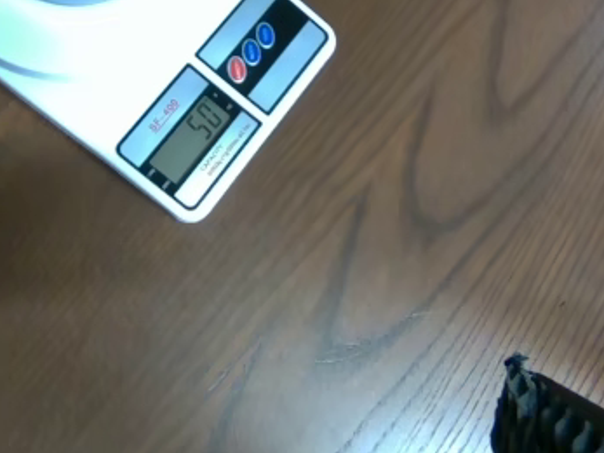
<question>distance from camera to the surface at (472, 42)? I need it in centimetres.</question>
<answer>39.3 cm.</answer>
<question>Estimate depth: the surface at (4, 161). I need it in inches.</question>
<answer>12.0 in.</answer>
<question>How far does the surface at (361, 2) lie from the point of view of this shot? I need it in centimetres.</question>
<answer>37.9 cm.</answer>
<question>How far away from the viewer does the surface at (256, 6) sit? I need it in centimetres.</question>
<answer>33.6 cm.</answer>
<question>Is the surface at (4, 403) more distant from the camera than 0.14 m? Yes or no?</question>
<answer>Yes.</answer>
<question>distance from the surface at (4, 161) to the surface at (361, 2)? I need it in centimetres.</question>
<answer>24.9 cm.</answer>
